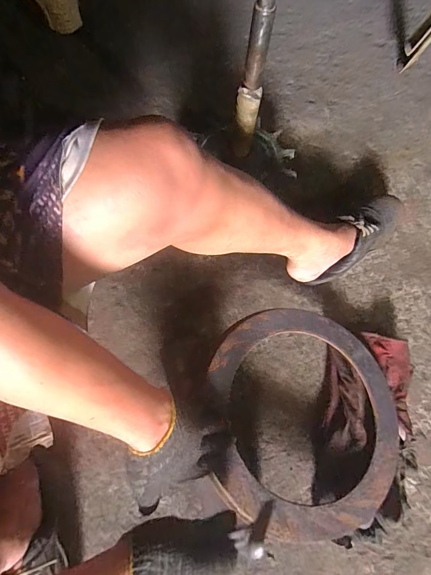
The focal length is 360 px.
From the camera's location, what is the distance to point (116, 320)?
0.72 metres

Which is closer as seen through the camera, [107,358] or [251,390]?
[107,358]

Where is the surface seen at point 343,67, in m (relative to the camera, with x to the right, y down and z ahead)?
(0.365, -0.632, 0.982)

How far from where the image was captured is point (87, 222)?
0.32m

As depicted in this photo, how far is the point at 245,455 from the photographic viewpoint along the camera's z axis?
663mm

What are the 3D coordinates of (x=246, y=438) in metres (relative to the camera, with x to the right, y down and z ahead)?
(0.055, 0.269, 0.671)

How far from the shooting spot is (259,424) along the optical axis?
68.1cm

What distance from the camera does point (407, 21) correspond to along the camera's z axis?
1.07m

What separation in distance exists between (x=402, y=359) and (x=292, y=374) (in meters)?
0.21

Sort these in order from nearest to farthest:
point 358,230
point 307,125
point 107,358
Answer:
point 107,358, point 358,230, point 307,125

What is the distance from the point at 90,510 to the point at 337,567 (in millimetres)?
418

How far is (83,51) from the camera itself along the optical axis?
3.576ft

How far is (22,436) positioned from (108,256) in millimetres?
314

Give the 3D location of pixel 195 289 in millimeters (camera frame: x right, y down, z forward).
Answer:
(-42, 2, 742)

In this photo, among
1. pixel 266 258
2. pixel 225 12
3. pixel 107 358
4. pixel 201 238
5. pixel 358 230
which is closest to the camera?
pixel 107 358

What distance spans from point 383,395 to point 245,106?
562 millimetres

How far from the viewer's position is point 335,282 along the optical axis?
774 millimetres

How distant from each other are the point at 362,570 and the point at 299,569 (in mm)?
105

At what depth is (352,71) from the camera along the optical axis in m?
0.97

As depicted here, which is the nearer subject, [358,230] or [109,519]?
[109,519]

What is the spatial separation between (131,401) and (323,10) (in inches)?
49.56

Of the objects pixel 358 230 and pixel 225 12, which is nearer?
pixel 358 230

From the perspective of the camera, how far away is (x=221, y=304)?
738mm
